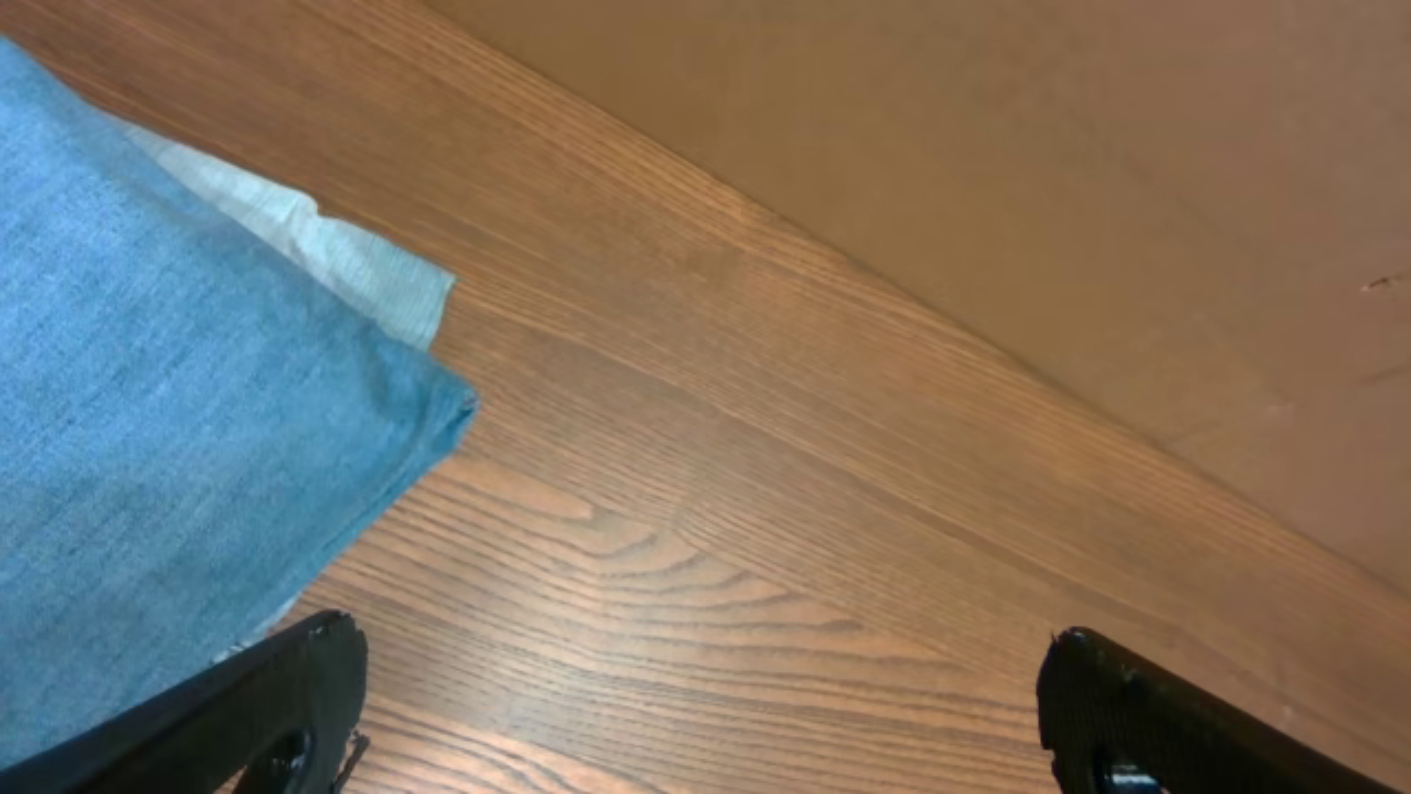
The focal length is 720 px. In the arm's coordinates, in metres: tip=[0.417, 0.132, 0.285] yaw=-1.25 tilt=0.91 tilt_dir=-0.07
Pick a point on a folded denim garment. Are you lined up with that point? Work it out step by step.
Folded denim garment: pixel (179, 420)
Spot straight below the gripper: (436, 664)
Offset right in the picture ≈ -0.113 m
Offset up in the picture ≈ 0.086 m
Picture right, in the arm's axes = (cos(yaw), sin(yaw)) = (cos(-1.25), sin(-1.25)) = (0.315, -0.949)
Picture up, in the arm's axes = (-sin(yaw), cos(yaw)) = (0.949, 0.315)
Move = offset right × picture right + offset up × picture up = -0.113 × (0.315, -0.949) + 0.086 × (0.949, 0.315) = (0.046, 0.134) m
New position = tip + move = (0.417, 0.132) + (0.046, 0.134) = (0.463, 0.266) m
Distance to move = √(0.046² + 0.134²) = 0.142 m
Lined up (within 0.02 m)? 0.142 ≥ 0.02, so no
